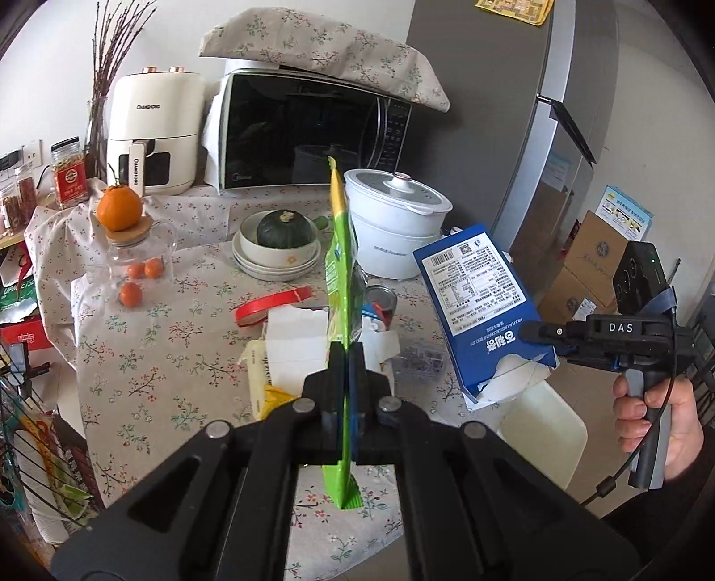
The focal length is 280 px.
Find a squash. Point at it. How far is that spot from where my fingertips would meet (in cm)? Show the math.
Where the fingertips would meet: at (345, 352), depth ≈ 13.1 cm
Squash: at (281, 229), depth ≈ 46.0 cm
Forward = object depth - fingertip depth = 46.0 - 13.1 = 32.9 cm
Right of the fingertips ≈ -11.0 cm
Down from the fingertips ≈ -12.5 cm
Total distance = √(forward² + right² + down²) = √(32.9² + (-11.0)² + (-12.5)²) = 36.9 cm
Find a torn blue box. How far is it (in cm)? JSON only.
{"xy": [480, 301], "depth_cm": 23.8}
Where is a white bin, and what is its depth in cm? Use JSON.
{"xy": [540, 426], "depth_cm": 46.2}
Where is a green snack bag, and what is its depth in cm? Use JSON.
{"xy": [343, 273], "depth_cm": 12.6}
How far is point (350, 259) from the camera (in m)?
0.126
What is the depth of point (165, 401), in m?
0.263
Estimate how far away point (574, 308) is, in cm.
93.7
